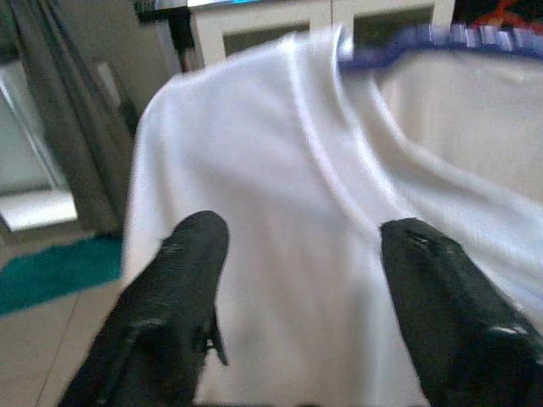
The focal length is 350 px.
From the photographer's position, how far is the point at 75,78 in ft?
3.339

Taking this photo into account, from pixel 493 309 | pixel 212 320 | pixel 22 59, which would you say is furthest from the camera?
pixel 22 59

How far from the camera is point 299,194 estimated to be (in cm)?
16.7

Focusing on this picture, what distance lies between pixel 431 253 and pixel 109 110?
1.188m

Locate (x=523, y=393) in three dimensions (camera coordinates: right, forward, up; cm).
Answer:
(4.5, 6.2, -3.4)

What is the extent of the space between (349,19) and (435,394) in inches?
41.31

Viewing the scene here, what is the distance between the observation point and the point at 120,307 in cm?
6.4

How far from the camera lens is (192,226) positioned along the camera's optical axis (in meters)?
0.088

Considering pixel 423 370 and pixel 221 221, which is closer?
pixel 423 370

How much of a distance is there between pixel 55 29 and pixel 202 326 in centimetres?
120.2

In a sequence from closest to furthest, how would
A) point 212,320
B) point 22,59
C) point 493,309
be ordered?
point 493,309
point 212,320
point 22,59

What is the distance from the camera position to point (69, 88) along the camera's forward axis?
1.026 metres

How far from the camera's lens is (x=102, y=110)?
3.510ft

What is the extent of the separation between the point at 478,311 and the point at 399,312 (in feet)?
0.091

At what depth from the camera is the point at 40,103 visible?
3.377ft

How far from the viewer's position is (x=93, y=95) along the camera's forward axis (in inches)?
41.21

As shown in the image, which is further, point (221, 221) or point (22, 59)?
point (22, 59)

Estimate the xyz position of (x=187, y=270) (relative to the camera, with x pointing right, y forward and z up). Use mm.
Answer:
(-17, 70, -13)

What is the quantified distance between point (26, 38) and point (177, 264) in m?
1.222

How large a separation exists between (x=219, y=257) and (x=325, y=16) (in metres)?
1.007

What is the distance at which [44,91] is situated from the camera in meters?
1.015

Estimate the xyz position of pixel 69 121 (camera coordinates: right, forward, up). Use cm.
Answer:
(-62.9, 105.4, 25.9)
